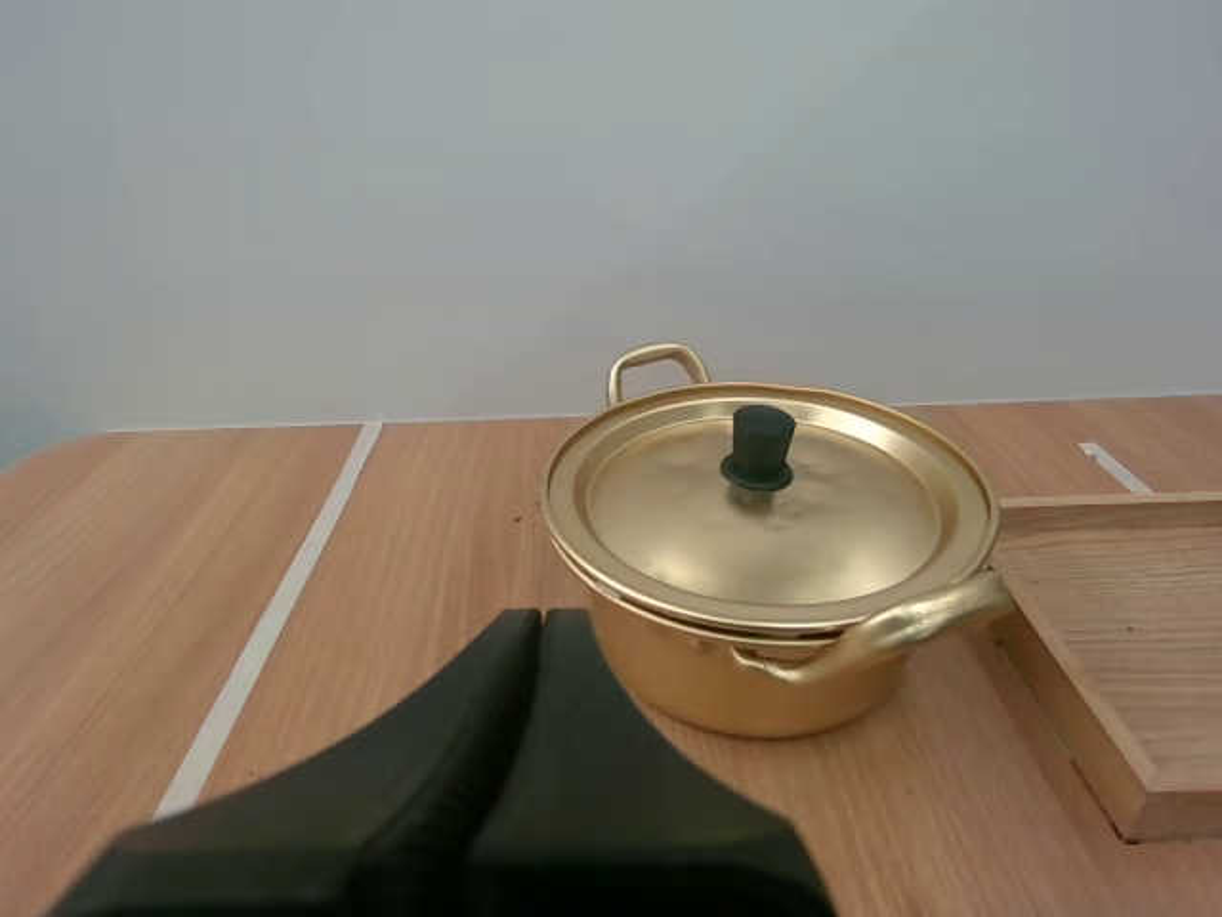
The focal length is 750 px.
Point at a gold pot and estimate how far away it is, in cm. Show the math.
Location: (770, 539)
Edge pixels: (543, 492), (984, 623)
Size in the image = sqrt((984 - 543)**2 + (623 - 492)**2) = 460 px
Physical size ~ 15.9 cm
Depth = focal length * physical size / size in the image = 750 * 15.9 / 460 = 25.9 cm
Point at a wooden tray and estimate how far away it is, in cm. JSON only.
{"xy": [1114, 644], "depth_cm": 29.5}
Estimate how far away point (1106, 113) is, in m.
0.41
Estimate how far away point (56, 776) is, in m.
0.26
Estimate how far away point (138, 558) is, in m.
0.37
